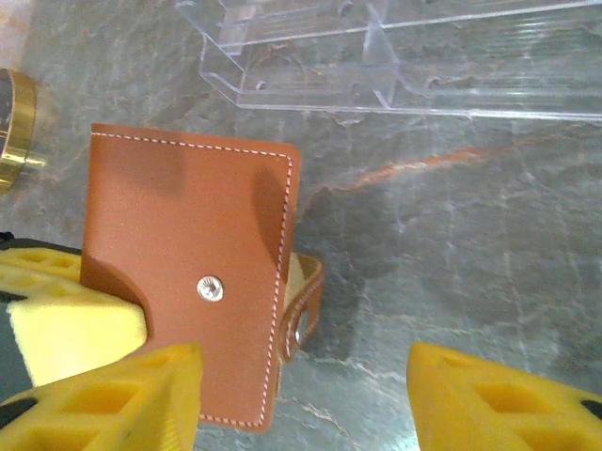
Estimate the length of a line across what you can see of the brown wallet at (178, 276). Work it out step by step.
Physical span ~ 8.9 cm
Endpoints: (82, 267), (320, 291)
Span in the image = sqrt((320 - 82)**2 + (291 - 267)**2) = 239 px
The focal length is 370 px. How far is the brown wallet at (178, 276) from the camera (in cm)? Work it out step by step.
Depth = focal length * physical span / span in the image = 370 * 8.9 / 239 = 13.8 cm
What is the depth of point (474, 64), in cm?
14.4
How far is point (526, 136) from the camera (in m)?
0.131
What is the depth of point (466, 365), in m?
0.077
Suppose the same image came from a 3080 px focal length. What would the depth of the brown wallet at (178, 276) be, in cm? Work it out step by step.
Depth = focal length * physical span / span in the image = 3080 * 8.9 / 239 = 114.7 cm
